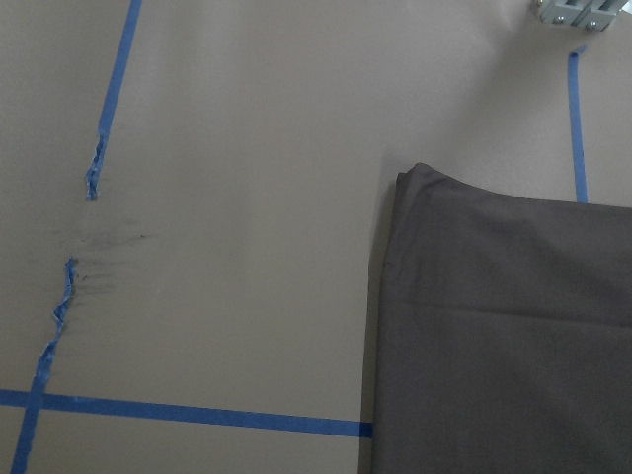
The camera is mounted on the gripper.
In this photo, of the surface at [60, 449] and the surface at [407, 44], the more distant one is the surface at [407, 44].
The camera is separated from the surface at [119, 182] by 0.35 meters.
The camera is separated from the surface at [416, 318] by 0.35 meters.
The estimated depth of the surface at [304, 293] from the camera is 0.34 meters.
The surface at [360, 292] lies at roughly 0.35 meters from the camera.
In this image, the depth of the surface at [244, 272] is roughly 0.34 meters.
